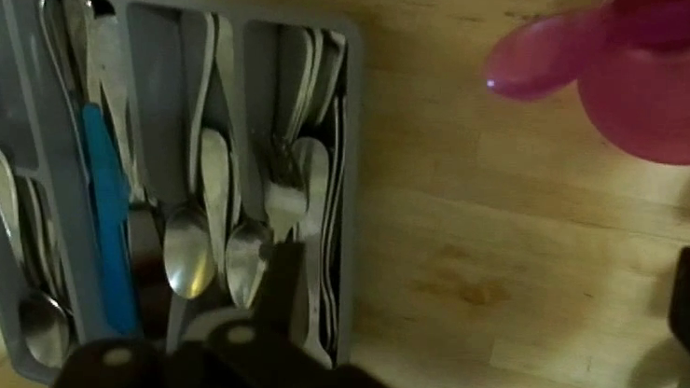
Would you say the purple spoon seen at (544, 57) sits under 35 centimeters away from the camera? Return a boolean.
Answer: True
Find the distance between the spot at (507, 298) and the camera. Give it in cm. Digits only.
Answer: 40.9
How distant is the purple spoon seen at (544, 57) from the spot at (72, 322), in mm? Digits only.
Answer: 401
